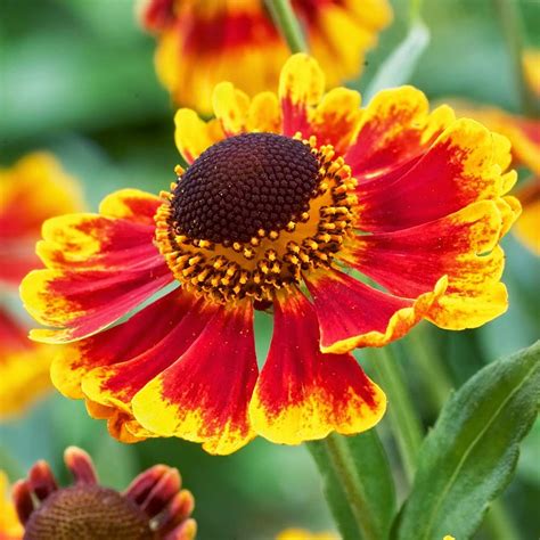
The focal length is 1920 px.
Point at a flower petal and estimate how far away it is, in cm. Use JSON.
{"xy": [441, 259], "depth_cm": 19.8}
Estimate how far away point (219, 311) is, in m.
0.207
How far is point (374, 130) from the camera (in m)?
0.216
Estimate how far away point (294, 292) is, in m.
0.204
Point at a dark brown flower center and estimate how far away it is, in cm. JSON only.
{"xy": [245, 188], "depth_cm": 19.9}
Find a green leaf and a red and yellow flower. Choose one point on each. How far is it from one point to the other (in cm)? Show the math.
Green leaf: at (400, 60), depth ≈ 23.3 cm
Red and yellow flower: at (277, 260), depth ≈ 20.3 cm
Difference in the image plane ≈ 2.9 cm
Depth difference = 23.3 - 20.3 = 3.0 cm
Distance = sqrt(difference in the image plane^2 + depth difference^2) = sqrt(2.9^2 + 3.0^2) = 4.2 cm
